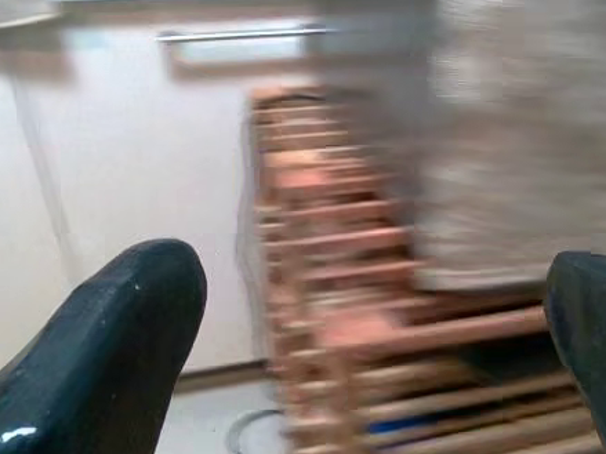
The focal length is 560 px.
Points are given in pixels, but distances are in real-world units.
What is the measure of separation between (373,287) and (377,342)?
0.052m

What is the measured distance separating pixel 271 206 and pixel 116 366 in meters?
0.801

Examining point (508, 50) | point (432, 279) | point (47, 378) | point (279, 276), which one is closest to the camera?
point (47, 378)

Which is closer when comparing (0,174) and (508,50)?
(508,50)

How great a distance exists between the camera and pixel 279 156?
0.601m

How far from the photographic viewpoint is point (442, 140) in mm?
326

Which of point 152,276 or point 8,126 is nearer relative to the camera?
point 152,276

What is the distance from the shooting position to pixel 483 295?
1.305ft

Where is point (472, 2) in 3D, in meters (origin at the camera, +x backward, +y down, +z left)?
(-0.284, -0.117, -0.088)

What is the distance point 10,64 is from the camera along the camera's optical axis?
2.310 feet

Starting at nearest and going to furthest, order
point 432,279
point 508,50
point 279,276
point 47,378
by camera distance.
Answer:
point 47,378
point 508,50
point 432,279
point 279,276

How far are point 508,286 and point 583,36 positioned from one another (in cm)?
17.4

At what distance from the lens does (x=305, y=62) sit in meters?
0.776

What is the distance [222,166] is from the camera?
0.831 meters

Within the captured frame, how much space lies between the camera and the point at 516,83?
30.7 cm

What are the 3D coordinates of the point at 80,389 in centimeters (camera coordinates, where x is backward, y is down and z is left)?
(-6.4, 1.8, 2.4)

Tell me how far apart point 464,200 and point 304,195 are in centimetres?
21.6

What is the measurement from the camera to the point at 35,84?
72.3 cm

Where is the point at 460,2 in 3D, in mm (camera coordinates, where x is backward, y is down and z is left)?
(-284, -117, -82)

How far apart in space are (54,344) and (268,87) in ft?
2.442

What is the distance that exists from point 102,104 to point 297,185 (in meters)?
0.356

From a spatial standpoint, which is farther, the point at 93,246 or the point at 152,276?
the point at 93,246

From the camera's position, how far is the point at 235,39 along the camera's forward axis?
2.435 ft
